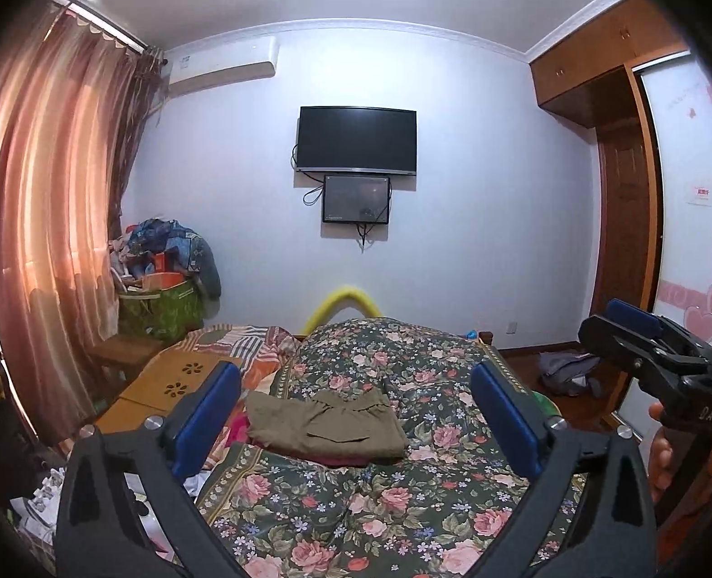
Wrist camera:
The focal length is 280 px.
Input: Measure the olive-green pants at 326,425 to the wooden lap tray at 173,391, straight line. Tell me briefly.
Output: approx 52 cm
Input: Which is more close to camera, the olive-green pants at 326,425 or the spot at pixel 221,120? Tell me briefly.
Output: The olive-green pants at 326,425, I think.
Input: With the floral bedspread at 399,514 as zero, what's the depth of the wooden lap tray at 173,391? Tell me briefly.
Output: 36 cm farther.
